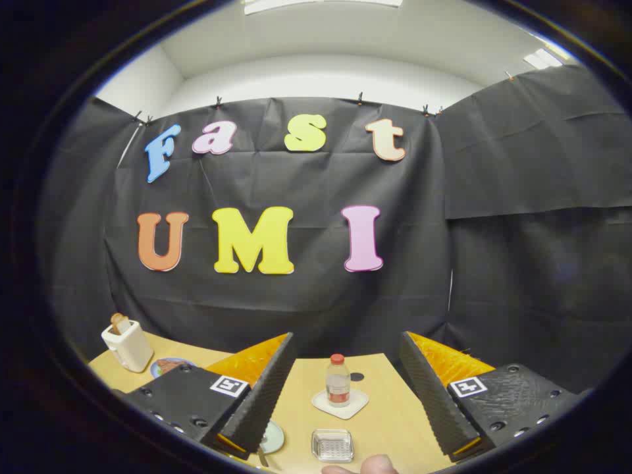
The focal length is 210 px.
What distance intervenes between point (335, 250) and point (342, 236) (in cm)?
7.4

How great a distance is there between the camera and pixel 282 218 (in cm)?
87.1

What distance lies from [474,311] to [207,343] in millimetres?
1200

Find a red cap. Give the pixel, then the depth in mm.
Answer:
(337, 359), 377 mm

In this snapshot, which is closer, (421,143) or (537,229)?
(537,229)

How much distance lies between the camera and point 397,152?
96.0 centimetres

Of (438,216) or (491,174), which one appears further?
(438,216)

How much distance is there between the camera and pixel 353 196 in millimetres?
923

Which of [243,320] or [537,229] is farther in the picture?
[243,320]

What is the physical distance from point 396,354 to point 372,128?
133.7cm

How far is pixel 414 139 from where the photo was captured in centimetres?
95.0

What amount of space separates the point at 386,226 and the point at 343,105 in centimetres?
82.5

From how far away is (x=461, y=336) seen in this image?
698mm

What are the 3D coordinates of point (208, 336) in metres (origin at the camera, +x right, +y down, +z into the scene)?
(-0.505, 0.489, 0.748)

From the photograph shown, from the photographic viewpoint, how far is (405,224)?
91.6 centimetres

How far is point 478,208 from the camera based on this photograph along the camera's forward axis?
0.716 m

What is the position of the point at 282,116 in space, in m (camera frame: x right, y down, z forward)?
(-0.211, -0.721, 0.942)

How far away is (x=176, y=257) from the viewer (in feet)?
2.580
